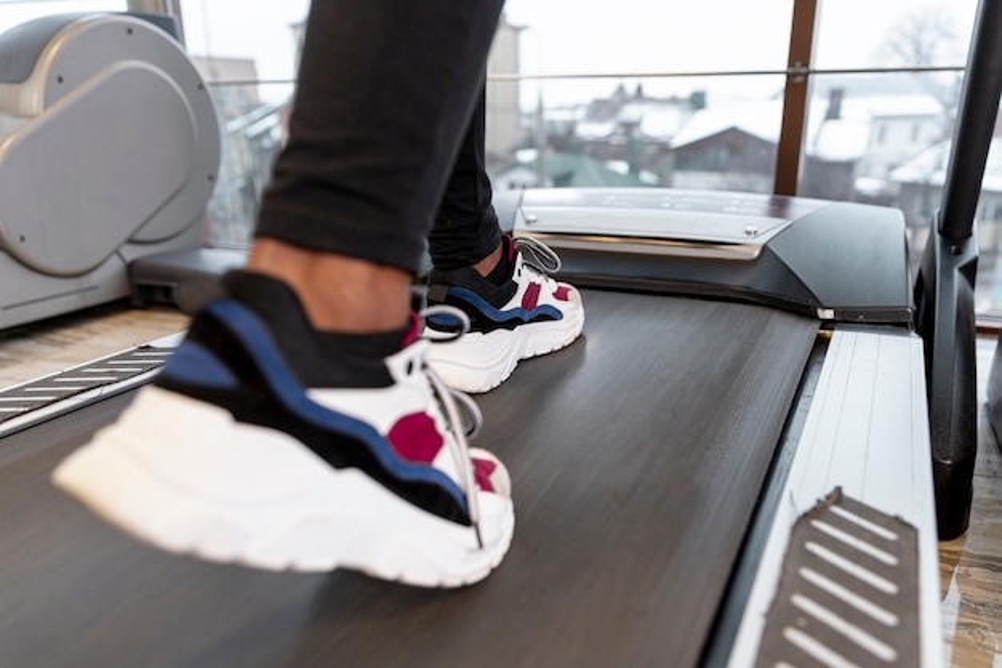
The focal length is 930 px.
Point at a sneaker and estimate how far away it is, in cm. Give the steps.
Pixel: (300, 462)
Opposite edges: (98, 433), (508, 497)
Apparent size = √((508 - 98)² + (497 - 433)²) = 415 px
Physical size ≈ 24.0 cm
Distance from the camera = focal length · physical size / apparent size = 930 · 24.0 / 415 = 53.8 cm
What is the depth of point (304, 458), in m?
0.550
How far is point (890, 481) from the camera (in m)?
0.797
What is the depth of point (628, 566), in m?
0.705
